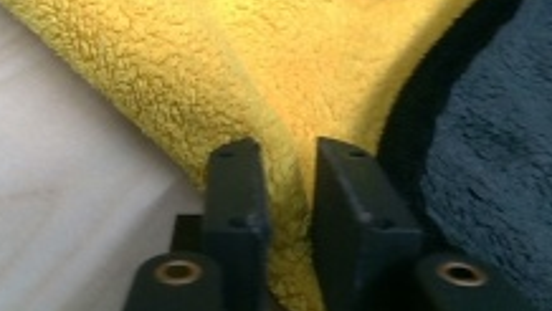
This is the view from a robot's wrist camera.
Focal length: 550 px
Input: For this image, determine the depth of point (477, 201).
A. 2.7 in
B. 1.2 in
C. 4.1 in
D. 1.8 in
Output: C
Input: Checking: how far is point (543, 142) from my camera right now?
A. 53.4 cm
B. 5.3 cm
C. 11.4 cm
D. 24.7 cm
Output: C
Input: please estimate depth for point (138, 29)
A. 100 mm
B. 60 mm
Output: A
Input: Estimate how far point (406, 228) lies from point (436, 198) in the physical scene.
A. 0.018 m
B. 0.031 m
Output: B
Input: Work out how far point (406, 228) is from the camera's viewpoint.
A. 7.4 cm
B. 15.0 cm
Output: A
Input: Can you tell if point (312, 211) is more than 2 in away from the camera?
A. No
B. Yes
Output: B
